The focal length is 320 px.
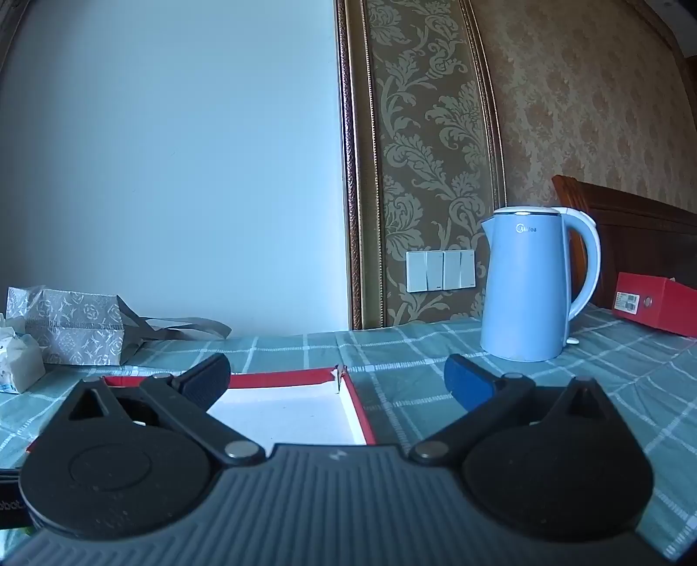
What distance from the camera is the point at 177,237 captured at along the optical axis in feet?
2.345

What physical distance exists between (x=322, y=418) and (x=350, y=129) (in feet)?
1.861

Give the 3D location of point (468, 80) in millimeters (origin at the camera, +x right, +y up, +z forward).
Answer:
(340, 509, 679)

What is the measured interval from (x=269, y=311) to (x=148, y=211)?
0.397 m

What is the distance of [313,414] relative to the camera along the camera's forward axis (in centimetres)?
33.4

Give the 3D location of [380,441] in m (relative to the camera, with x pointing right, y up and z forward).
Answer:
(0.043, -0.158, 0.282)

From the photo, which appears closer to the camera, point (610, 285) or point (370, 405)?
point (370, 405)

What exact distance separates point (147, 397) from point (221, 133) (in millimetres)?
763

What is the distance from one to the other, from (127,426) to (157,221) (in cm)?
77.6

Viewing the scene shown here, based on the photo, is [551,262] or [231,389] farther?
[551,262]

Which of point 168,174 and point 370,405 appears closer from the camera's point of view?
point 370,405

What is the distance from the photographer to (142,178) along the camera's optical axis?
0.685 metres

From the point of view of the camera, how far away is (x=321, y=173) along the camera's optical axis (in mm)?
736

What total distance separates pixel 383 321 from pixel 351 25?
722 mm

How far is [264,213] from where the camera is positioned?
2.407ft

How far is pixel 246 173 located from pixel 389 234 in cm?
36.0

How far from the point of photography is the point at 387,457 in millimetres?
54

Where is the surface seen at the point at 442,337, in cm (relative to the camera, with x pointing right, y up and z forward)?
(18.9, -10.6, 55.0)

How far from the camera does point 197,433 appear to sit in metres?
0.061

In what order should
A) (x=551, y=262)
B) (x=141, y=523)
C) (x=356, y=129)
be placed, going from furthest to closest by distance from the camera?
(x=356, y=129) > (x=551, y=262) > (x=141, y=523)

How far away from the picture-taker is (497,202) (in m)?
0.716

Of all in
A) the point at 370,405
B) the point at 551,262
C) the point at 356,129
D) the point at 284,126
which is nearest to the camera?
the point at 370,405

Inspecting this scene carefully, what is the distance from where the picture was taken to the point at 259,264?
74.7cm
